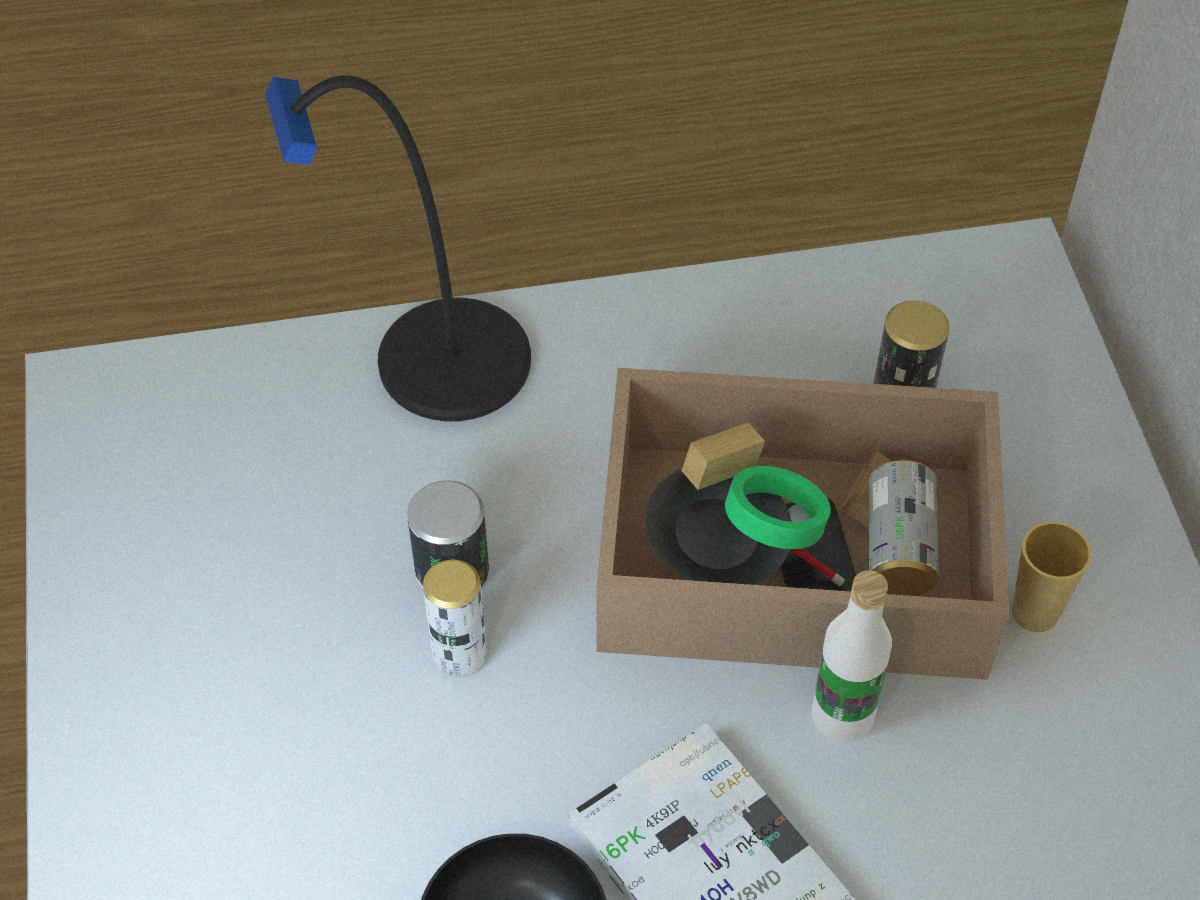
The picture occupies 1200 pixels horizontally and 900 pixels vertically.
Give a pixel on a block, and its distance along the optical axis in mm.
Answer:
(722, 455), 1868 mm

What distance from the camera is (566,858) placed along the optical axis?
172.3 cm

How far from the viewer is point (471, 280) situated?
325.4cm

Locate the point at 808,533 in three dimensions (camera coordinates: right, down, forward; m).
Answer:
(0.197, 0.079, 1.827)

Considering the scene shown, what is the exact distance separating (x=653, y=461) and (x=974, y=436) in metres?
0.330

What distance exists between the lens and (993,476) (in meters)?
1.868

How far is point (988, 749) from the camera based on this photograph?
182.9 cm

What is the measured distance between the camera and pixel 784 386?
6.340 ft

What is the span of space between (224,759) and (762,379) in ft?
2.102

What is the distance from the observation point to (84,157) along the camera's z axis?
11.230 ft

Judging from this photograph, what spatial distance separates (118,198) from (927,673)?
1.996m

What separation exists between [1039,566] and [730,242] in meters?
1.501

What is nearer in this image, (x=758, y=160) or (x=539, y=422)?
(x=539, y=422)

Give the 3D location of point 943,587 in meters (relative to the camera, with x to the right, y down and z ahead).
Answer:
(0.343, 0.137, 1.931)

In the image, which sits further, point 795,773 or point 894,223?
point 894,223

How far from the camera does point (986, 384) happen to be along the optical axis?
6.845ft

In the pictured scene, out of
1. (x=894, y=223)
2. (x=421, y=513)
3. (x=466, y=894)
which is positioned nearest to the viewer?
(x=466, y=894)

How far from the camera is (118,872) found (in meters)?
1.755
